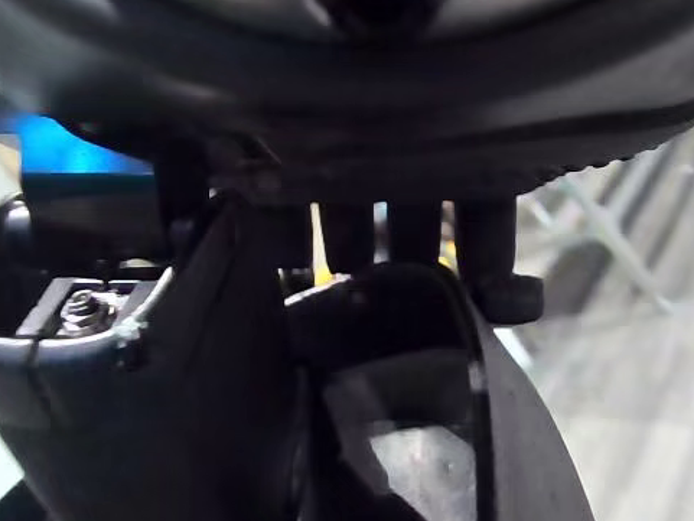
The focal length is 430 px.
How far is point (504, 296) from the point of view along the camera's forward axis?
113 millimetres

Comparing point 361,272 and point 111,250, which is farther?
point 361,272

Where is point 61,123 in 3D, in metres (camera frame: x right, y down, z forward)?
(-0.038, -0.018, 0.058)

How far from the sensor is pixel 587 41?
0.05 meters

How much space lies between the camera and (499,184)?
0.08 metres

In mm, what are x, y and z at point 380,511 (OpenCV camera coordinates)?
(6, 46, 79)

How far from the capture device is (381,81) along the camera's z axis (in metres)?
0.05

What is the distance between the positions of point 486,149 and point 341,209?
5.2cm

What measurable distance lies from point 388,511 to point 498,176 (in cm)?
6.2

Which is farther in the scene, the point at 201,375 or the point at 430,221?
the point at 430,221

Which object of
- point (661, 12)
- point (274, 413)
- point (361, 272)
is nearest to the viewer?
point (661, 12)

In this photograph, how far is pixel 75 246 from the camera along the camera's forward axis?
6.1 centimetres

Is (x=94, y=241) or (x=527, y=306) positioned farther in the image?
(x=527, y=306)

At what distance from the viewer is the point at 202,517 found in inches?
2.44

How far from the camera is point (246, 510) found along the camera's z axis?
0.07 metres

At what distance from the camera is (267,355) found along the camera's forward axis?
0.07 m

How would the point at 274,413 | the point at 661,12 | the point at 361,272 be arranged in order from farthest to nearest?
the point at 361,272
the point at 274,413
the point at 661,12

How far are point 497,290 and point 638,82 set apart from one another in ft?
0.22

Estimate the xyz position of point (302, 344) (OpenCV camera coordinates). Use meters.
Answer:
(-0.010, 0.020, 0.101)

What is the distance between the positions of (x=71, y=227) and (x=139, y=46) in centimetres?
2.7

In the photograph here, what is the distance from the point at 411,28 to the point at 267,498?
7.2 centimetres

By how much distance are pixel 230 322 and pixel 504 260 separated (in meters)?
0.08

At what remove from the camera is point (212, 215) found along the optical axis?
6.4 cm
